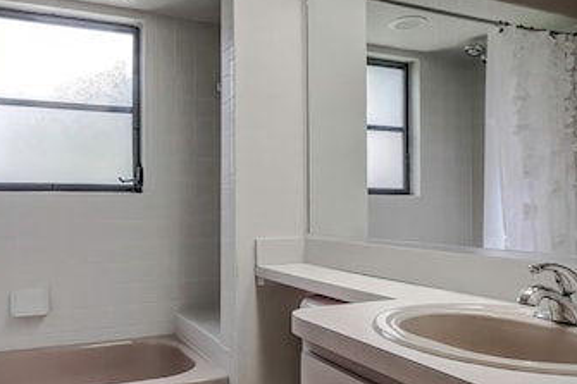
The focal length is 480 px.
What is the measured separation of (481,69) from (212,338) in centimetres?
151

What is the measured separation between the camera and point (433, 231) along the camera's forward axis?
1728 mm

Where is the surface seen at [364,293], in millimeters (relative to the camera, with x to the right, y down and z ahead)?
(203, 285, 1387)

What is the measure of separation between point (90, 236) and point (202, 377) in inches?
39.4

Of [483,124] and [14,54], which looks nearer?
[483,124]

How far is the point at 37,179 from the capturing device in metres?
2.35

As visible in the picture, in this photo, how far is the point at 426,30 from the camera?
72.8 inches

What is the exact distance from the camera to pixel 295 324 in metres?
1.03

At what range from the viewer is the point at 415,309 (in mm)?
1119

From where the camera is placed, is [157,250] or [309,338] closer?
[309,338]

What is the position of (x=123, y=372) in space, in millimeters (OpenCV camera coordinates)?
(-871, 947, 2417)

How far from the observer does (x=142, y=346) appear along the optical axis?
2.46 meters

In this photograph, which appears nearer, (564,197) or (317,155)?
(564,197)

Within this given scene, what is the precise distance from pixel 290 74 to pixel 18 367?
1.89 meters

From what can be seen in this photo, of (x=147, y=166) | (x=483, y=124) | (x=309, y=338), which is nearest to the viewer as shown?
(x=309, y=338)

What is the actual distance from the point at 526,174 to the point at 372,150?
62 centimetres

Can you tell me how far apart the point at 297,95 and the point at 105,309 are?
149 centimetres

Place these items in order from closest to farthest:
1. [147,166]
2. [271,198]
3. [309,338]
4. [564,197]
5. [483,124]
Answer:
[309,338]
[564,197]
[483,124]
[271,198]
[147,166]

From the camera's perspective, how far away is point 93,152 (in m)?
2.51

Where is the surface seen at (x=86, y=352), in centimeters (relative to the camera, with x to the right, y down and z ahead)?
(-104, 82, 235)

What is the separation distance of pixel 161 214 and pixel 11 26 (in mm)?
1228

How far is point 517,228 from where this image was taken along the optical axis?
4.84 feet

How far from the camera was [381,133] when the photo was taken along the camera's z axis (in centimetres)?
199
